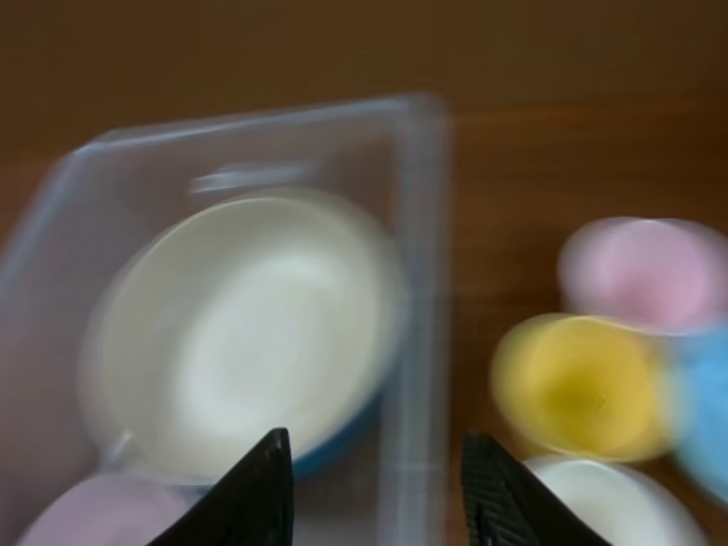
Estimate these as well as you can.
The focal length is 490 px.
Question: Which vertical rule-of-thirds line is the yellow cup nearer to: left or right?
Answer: Right

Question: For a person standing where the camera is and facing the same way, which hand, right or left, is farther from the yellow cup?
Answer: Left

